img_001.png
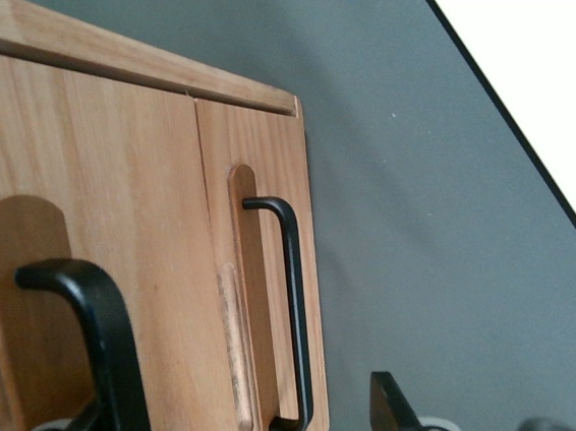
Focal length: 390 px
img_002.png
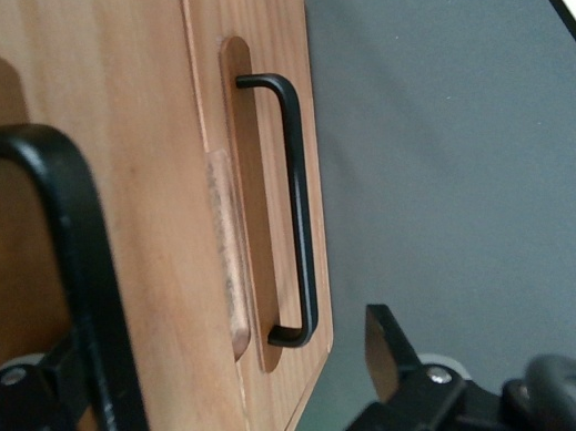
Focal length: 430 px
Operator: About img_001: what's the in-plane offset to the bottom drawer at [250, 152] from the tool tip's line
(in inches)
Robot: Slide 0.3 in to the left and 4.0 in up.
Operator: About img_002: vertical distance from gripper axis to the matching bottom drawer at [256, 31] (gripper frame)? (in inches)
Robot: Go 4.8 in up.
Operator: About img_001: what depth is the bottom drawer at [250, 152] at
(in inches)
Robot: 10.6 in.
